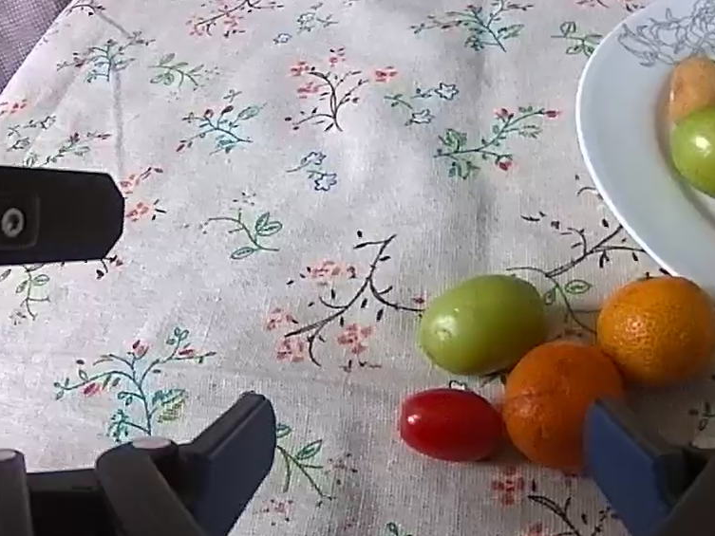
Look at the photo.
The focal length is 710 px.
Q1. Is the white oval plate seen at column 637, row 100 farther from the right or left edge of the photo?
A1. left

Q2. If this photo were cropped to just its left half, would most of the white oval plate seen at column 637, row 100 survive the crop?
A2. no

